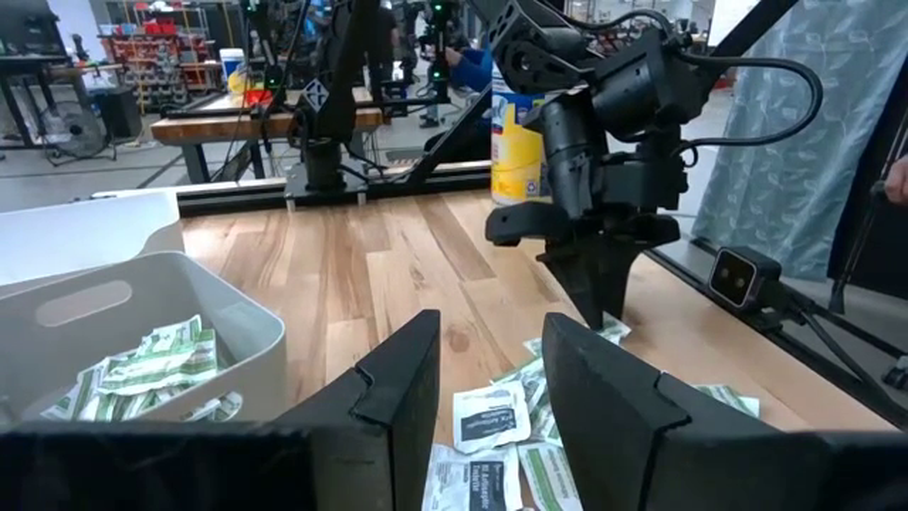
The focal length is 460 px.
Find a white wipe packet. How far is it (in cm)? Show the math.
Position in the image: (490, 409)
Edge pixels: (454, 425), (526, 409)
Size in the image = sqrt((526 - 454)**2 + (425 - 409)**2) = 74 px
Real size ~ 4.7 cm
Distance = focal length * real size / size in the image = 460 * 4.7 / 74 = 29.2 cm
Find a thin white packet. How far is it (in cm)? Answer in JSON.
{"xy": [544, 460], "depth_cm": 26.2}
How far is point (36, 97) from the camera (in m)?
3.838
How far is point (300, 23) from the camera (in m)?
0.568
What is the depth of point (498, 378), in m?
0.331
